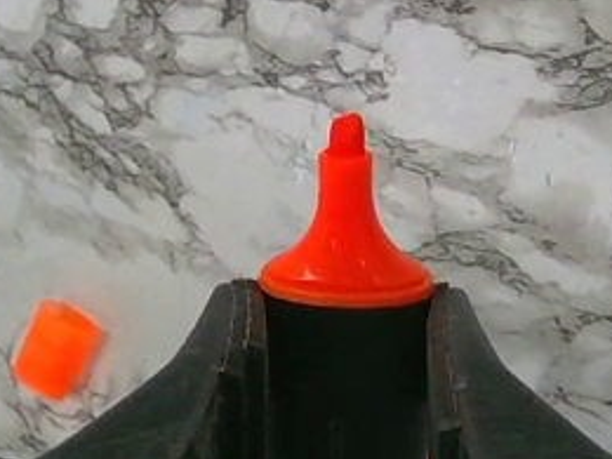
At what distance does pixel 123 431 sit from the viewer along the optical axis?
0.091 m

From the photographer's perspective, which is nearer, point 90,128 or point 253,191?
point 253,191

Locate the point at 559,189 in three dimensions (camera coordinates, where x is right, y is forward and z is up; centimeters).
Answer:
(8.2, 29.4, 1.3)

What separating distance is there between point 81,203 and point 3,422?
3.75 inches

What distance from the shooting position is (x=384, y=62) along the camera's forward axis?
1.067 feet

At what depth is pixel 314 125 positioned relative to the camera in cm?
33.6

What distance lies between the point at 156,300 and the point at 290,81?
0.098 m

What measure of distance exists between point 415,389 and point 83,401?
25.6cm

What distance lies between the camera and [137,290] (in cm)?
36.6

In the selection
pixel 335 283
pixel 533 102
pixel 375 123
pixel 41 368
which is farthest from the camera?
pixel 41 368

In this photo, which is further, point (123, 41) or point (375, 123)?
point (123, 41)

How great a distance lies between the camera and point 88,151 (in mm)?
381

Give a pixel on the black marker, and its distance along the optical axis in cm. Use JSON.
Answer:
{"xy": [342, 238], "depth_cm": 13.6}

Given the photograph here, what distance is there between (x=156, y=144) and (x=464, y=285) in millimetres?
137

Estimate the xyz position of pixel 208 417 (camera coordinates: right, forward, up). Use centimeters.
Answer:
(-0.9, 9.4, -1.9)

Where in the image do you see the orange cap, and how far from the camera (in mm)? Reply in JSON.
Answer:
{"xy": [55, 344], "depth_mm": 368}

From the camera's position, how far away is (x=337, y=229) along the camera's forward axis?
0.136 meters

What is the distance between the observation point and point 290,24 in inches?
13.51

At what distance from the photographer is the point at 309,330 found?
0.449 ft
